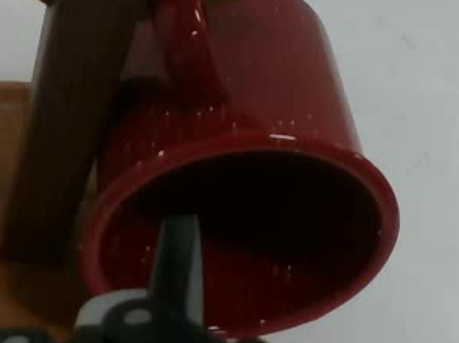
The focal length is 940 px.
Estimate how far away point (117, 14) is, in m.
0.26
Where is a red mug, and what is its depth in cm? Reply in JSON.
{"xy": [232, 134], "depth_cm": 26.2}
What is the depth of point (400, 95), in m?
0.49
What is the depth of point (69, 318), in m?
0.34
